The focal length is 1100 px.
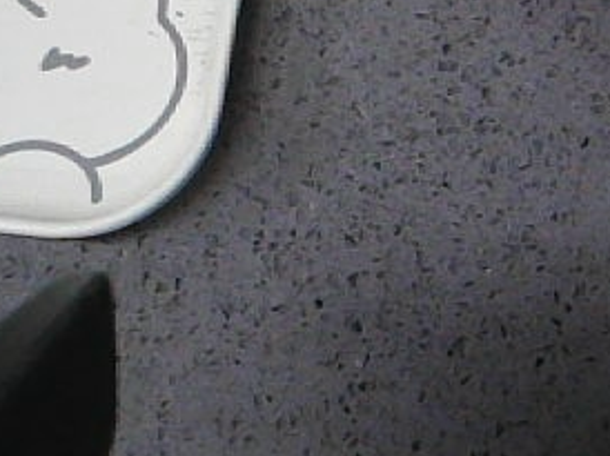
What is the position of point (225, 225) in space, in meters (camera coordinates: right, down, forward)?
(-0.019, -0.001, 0.268)

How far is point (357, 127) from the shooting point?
0.271 meters

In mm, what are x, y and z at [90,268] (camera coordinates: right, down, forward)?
(-50, 9, 268)

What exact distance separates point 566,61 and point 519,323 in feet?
0.221

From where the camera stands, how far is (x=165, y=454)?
0.259m

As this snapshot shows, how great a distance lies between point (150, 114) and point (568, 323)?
0.111 meters

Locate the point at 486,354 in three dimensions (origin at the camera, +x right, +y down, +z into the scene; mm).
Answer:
(42, 29, 258)

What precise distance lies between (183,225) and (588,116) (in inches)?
4.03

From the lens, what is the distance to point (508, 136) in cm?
26.9

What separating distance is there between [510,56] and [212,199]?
3.23 inches

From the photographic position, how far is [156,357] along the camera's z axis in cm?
26.3

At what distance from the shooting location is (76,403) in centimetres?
10.8

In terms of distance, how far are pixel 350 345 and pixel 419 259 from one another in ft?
0.084

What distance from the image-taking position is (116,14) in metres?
0.278

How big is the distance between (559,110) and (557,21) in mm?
24

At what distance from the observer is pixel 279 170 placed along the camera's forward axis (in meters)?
0.270

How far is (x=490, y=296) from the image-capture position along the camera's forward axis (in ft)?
0.855

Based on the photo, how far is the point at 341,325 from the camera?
0.857ft
